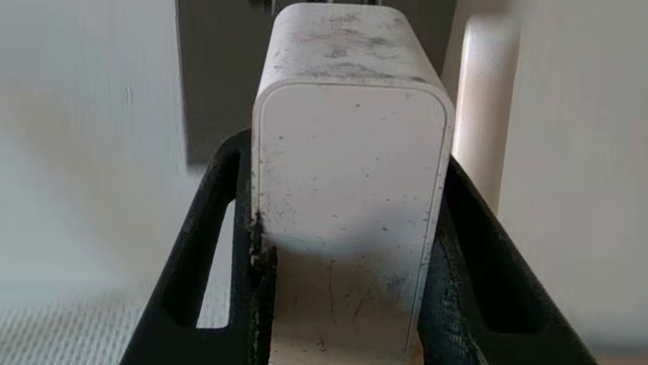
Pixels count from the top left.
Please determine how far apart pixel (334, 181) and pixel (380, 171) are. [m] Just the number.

0.007

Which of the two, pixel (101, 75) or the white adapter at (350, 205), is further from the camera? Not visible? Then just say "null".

pixel (101, 75)

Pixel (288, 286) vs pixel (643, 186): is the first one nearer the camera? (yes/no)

Yes.

